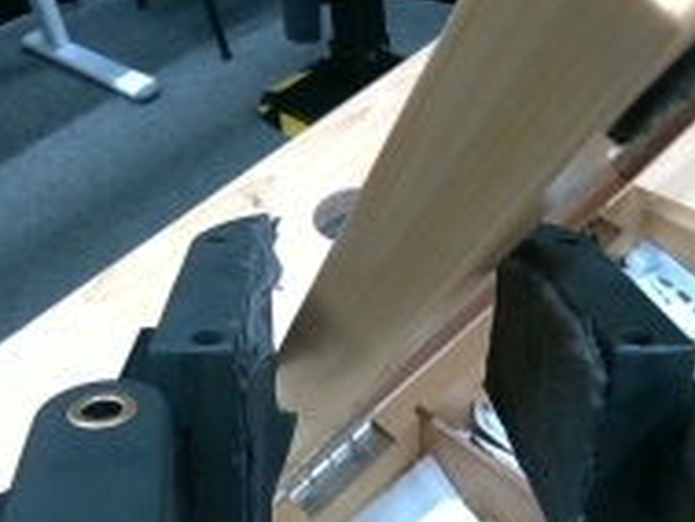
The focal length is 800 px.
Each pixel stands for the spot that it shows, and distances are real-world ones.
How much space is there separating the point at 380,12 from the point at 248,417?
1.52 m

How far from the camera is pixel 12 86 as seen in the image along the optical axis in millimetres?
1981

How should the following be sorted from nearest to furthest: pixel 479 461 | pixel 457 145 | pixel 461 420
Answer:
pixel 457 145 < pixel 479 461 < pixel 461 420

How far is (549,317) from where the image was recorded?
0.293ft

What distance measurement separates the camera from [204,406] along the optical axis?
0.259 feet

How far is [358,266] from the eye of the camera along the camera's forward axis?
0.308 ft

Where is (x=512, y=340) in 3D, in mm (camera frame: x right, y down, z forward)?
(21, 10, 101)

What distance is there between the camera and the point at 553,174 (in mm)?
66

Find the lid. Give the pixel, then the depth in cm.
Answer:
(472, 104), 7.0 cm

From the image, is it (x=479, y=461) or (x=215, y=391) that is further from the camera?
(x=479, y=461)

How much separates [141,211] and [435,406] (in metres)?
1.37

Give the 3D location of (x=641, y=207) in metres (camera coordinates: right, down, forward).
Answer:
(0.121, -0.022, 0.332)

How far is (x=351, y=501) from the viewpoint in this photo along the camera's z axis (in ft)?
0.84

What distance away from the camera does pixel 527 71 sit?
63 mm

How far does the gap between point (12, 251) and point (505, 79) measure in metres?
1.59

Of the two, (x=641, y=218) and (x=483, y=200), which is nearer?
(x=483, y=200)

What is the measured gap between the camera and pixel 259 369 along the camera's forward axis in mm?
89

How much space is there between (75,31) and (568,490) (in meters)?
2.30
